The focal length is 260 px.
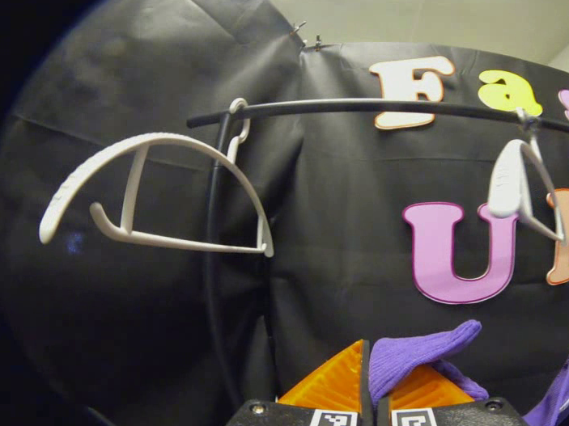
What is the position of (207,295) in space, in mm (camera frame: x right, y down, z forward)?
(-79, 86, 231)

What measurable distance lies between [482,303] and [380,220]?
35.6cm

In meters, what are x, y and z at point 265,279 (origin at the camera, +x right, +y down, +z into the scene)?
(-0.050, 0.174, 0.596)

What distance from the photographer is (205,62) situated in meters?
0.42

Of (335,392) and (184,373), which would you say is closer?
(335,392)

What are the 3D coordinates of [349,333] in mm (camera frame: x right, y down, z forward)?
(131, 318, 527)

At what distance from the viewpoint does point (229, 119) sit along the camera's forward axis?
285 mm

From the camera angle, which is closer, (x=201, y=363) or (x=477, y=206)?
(x=201, y=363)

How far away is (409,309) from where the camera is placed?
0.51 m

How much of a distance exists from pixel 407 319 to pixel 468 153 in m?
0.51

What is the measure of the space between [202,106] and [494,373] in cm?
95.4

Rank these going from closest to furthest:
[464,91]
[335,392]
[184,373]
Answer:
[335,392]
[184,373]
[464,91]

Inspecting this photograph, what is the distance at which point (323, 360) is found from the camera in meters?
0.52

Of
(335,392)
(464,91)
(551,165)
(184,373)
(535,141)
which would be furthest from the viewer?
(464,91)

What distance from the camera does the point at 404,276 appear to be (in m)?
0.54

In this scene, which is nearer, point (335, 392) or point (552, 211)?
point (335, 392)

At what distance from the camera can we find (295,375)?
52.4 cm

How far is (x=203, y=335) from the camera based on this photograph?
0.41 metres

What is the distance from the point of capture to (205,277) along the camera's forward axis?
9.26 inches

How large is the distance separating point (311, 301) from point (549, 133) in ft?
2.88

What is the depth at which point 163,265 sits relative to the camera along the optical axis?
1.166ft

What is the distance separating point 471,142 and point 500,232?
0.29 metres

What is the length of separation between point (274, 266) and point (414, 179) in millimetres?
423
